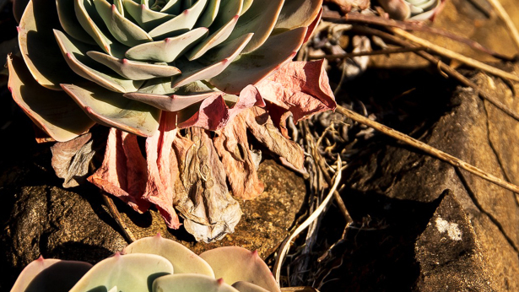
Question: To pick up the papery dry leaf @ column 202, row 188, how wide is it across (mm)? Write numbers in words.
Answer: eighteen millimetres

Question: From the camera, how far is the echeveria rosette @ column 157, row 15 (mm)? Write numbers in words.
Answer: two hundred sixty-six millimetres

